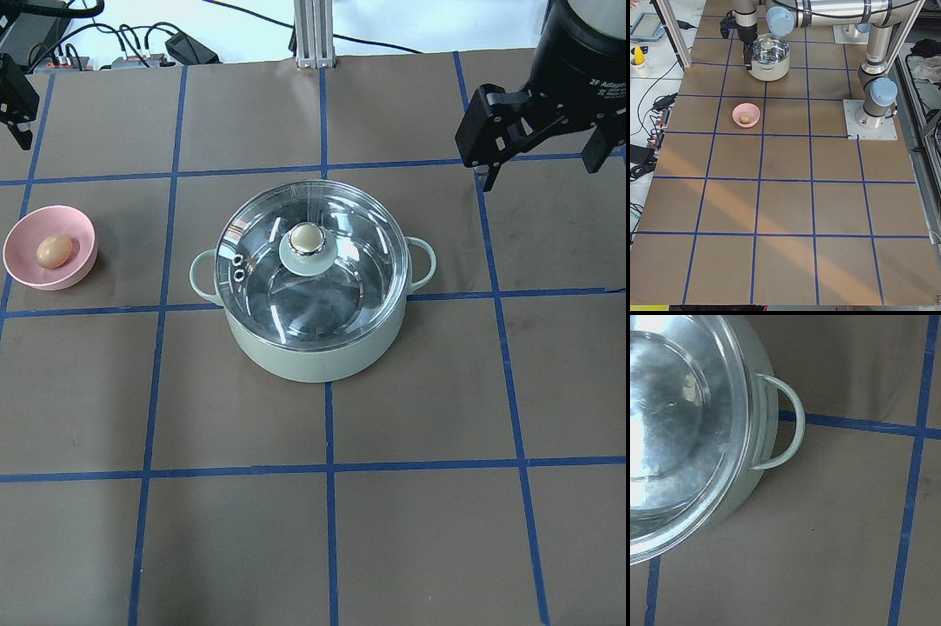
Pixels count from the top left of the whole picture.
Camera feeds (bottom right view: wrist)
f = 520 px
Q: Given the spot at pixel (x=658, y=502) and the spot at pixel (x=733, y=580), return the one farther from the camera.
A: The spot at pixel (x=733, y=580).
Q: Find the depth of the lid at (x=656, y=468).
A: ~45.1 cm.
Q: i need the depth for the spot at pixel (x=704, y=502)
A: ~39.8 cm.
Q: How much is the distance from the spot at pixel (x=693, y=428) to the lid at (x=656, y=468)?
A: ~4.5 cm.
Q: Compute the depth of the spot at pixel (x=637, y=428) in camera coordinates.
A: ~45.0 cm.
